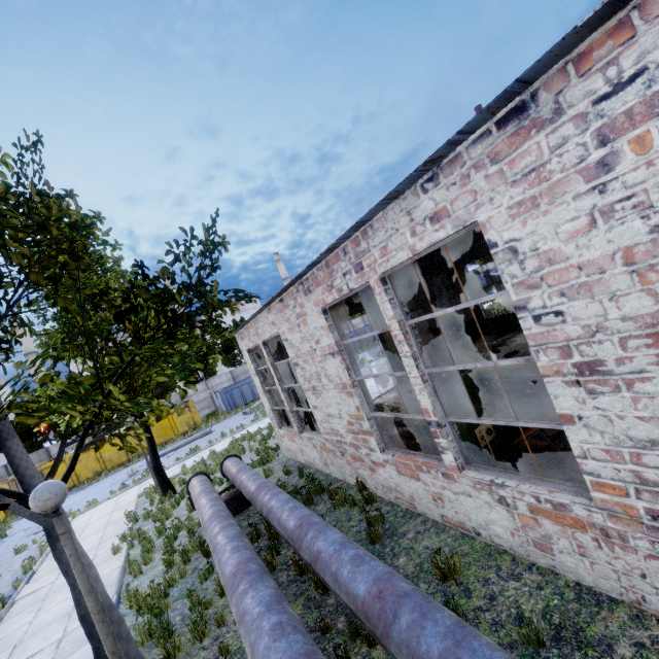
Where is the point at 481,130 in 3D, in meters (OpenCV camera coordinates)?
(1.40, -1.84, 3.04)

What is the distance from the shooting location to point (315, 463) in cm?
1006

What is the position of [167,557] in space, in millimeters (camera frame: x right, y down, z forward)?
(-4141, 5824, 8414)

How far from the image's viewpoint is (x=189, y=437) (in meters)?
26.8

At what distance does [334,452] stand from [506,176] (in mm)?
7349

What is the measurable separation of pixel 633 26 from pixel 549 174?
2.99 ft

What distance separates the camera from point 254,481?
293 inches

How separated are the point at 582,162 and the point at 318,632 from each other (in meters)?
6.21

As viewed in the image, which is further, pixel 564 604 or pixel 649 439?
pixel 564 604

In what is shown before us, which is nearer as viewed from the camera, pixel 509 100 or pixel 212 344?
pixel 509 100

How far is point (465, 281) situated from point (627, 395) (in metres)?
16.1

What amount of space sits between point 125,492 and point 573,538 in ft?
65.8

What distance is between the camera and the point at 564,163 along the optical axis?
2617mm

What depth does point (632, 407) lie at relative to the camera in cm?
280

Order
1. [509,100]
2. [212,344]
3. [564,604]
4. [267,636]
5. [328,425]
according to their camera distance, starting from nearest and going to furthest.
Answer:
[509,100], [267,636], [564,604], [328,425], [212,344]

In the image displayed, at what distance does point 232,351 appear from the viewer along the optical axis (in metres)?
42.6

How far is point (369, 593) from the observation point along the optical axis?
10.7ft

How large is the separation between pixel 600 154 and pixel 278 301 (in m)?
6.62

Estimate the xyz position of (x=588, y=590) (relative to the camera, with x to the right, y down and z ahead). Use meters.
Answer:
(2.91, 2.93, 3.70)

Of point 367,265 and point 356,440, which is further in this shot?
point 356,440

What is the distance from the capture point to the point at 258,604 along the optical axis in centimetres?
367

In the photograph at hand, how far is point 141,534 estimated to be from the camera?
9445 millimetres

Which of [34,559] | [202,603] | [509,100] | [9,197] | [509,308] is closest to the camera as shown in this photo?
[509,100]
